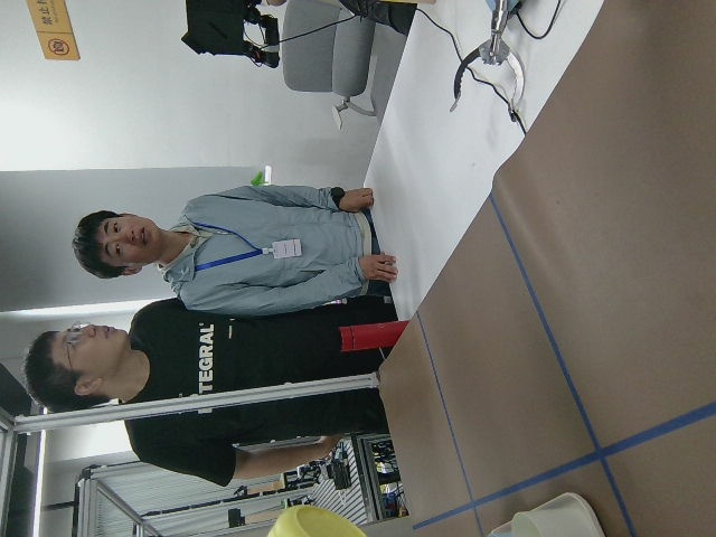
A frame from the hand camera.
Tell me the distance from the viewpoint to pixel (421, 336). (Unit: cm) The z-distance from the camera to pixel (421, 336) is 111.9 centimetres.
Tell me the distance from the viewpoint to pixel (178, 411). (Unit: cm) The z-distance from the camera to pixel (178, 411) is 129.5 centimetres.
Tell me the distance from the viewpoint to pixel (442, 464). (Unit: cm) The z-distance from the camera to pixel (442, 464) is 106.4 centimetres.
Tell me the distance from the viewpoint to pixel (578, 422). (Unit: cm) The z-distance from the camera to pixel (578, 422) is 64.3 centimetres.
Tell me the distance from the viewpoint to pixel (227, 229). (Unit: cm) The z-distance from the camera to pixel (227, 229) is 155.5 centimetres.
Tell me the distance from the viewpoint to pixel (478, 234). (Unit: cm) The z-distance from the camera to pixel (478, 234) is 84.9 centimetres.
